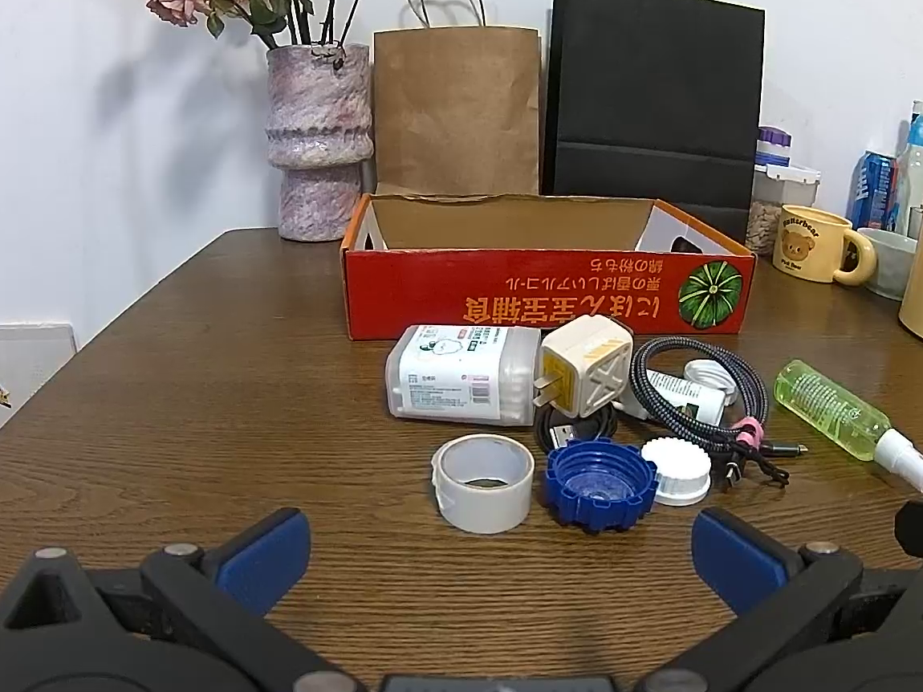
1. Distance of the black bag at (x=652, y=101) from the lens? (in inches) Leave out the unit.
25.4
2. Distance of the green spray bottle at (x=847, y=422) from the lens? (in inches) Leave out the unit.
12.7
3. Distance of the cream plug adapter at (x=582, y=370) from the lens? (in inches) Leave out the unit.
11.9
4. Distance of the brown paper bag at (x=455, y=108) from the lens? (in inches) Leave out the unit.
27.0
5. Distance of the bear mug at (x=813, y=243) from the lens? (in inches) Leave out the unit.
25.4
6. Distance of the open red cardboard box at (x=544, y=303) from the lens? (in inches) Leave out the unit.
17.8
